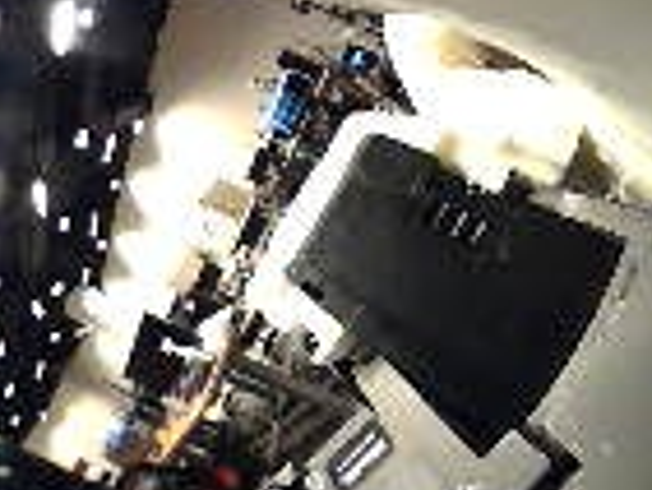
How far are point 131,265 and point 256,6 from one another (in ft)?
18.556

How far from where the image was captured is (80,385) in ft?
21.154

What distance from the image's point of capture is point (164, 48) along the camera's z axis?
5.351 meters

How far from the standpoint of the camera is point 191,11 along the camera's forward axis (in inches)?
202.17

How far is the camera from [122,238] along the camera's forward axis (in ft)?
21.115

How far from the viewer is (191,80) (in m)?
5.521

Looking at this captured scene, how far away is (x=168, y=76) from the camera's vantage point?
550.3 cm

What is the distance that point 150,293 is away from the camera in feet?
21.943

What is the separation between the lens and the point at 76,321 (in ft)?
21.303

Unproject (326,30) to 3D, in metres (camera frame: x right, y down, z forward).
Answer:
(0.178, -3.436, 5.143)

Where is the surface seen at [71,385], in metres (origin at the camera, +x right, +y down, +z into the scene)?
(-5.457, 3.500, 6.374)

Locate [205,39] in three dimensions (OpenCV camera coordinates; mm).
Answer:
(-1961, -3662, 5295)

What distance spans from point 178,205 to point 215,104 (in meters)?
2.061

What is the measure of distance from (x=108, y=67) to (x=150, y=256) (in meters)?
3.821

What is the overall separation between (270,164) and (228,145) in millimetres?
832

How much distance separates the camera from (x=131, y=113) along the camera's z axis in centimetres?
540.9

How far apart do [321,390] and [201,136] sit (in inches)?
206.41
